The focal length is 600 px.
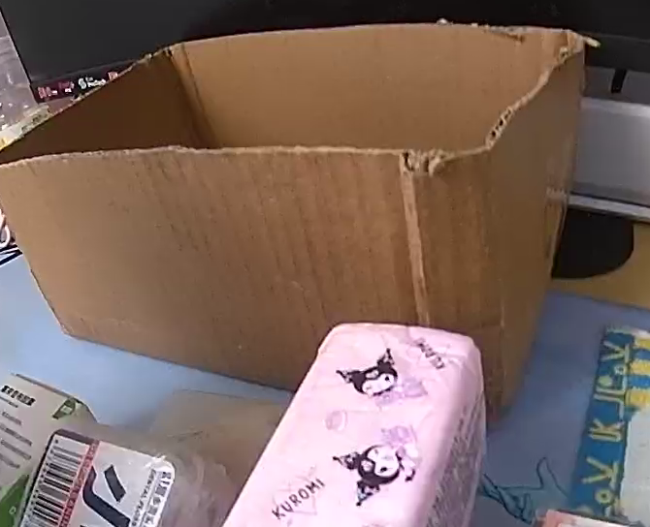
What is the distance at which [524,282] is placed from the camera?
19.0 centimetres

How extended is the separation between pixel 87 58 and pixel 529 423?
0.359 m

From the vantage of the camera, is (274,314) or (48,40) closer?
(274,314)

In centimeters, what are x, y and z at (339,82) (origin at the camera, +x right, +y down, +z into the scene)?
(0.7, -9.7, 30.9)

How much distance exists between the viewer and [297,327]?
7.71 inches

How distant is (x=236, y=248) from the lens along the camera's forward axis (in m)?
0.185

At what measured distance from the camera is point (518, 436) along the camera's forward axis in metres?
0.196

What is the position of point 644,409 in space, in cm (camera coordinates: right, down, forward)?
(11.7, 4.9, 19.1)

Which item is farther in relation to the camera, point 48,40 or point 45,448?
point 48,40

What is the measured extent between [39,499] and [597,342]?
21.4 centimetres

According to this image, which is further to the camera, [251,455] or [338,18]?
[338,18]

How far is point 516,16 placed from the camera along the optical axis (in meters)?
0.264

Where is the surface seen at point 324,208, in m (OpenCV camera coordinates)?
(0.000, -0.015, 0.158)

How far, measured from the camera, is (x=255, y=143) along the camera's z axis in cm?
35.9

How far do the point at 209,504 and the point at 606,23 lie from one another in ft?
0.861

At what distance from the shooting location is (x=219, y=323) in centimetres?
21.6

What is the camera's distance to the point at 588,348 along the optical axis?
226 mm

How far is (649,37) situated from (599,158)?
0.075 m

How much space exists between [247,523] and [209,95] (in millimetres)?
293

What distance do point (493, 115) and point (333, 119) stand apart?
0.292 ft

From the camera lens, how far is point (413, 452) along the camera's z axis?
117 millimetres

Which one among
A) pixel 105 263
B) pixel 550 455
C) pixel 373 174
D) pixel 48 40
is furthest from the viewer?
pixel 48 40

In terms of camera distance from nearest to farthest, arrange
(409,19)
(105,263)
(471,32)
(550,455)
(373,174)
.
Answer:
1. (373,174)
2. (550,455)
3. (105,263)
4. (471,32)
5. (409,19)
